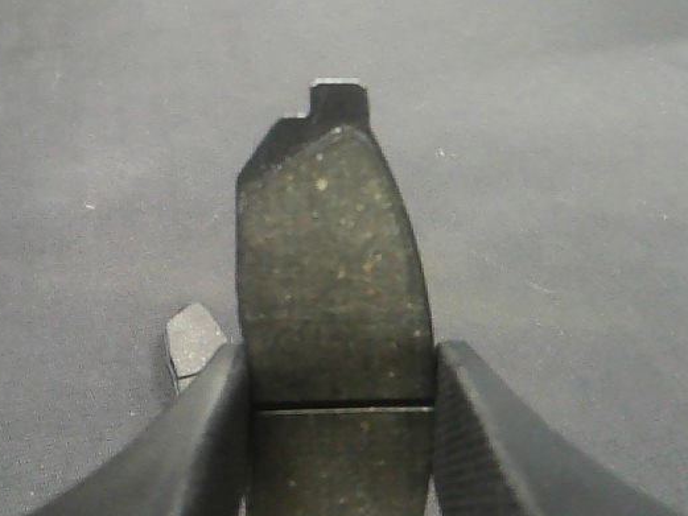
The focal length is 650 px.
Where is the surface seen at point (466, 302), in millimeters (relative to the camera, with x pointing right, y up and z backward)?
(81, -30, -435)

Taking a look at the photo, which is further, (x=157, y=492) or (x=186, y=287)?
(x=186, y=287)

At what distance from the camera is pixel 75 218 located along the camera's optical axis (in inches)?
17.84

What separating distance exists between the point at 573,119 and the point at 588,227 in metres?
0.148

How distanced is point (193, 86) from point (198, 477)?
1.765 feet

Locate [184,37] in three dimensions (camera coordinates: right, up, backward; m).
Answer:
(-0.157, 0.216, -0.632)

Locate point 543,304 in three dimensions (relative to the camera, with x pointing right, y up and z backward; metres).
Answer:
(0.133, -0.031, -0.441)

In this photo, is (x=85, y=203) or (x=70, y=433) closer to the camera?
(x=70, y=433)

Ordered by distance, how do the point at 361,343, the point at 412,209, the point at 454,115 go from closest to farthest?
the point at 361,343, the point at 412,209, the point at 454,115

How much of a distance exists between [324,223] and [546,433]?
0.051 meters

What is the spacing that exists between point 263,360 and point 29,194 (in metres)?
0.407

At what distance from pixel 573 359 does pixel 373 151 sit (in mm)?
335

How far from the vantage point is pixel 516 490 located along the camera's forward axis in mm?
77

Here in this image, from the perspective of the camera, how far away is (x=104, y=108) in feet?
1.776

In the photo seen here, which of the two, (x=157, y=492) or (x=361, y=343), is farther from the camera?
(x=361, y=343)

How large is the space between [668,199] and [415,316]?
482 mm

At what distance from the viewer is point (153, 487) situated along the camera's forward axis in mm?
79

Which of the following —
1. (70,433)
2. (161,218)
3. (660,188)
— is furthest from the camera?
(660,188)

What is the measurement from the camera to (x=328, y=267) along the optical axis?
0.391ft

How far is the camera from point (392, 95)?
596 mm

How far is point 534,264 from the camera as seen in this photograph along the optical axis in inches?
18.29

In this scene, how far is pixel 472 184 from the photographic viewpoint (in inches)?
20.43

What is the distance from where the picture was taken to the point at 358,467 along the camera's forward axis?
124mm
